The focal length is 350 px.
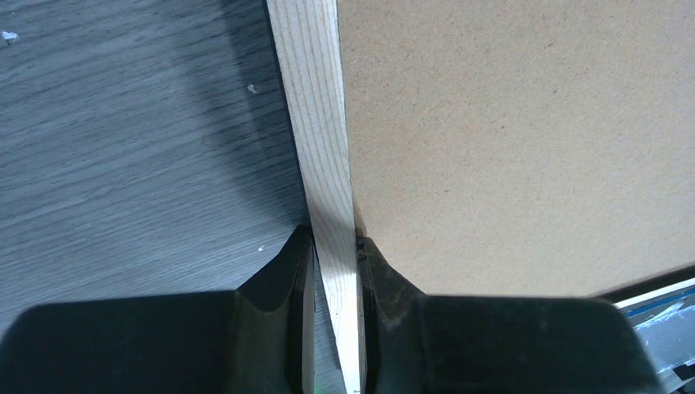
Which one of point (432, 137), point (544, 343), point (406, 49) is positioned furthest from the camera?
point (432, 137)

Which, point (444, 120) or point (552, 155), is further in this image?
point (552, 155)

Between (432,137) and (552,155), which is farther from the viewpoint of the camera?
(552,155)

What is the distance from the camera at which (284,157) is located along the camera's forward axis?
12.6cm

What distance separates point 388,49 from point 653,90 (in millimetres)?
115

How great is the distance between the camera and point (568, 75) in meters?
0.126

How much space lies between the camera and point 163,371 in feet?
0.097

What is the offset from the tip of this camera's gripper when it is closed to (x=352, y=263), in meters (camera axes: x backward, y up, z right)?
(-0.009, -0.011, 0.005)

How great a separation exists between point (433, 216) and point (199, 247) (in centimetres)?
10.0

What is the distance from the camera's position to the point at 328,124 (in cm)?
11.6

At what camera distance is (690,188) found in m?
0.198

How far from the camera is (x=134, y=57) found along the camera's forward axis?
0.092 metres

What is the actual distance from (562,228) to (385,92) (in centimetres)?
13.9

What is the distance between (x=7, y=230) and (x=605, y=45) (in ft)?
0.689

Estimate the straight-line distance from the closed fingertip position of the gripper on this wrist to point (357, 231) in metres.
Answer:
0.010

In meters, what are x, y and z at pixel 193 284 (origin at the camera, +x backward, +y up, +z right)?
(-0.158, -0.039, -0.069)

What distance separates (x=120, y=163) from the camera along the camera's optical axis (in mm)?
110

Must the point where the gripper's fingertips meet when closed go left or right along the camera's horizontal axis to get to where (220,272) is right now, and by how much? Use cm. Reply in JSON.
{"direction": "left", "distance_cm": 5.4}

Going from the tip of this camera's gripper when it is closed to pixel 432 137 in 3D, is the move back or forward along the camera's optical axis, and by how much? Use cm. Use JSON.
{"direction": "back", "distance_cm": 1.9}

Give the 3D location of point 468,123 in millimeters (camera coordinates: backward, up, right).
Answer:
(-130, 27, 44)

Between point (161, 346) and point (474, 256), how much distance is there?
0.589ft

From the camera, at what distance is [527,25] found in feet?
0.360

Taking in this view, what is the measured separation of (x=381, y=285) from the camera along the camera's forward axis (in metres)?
0.089

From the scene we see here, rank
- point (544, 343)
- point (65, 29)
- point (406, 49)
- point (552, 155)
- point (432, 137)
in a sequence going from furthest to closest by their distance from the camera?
point (552, 155) → point (432, 137) → point (406, 49) → point (65, 29) → point (544, 343)

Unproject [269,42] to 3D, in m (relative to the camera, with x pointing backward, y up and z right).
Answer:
(-0.099, 0.043, -0.022)

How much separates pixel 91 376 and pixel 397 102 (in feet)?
0.352
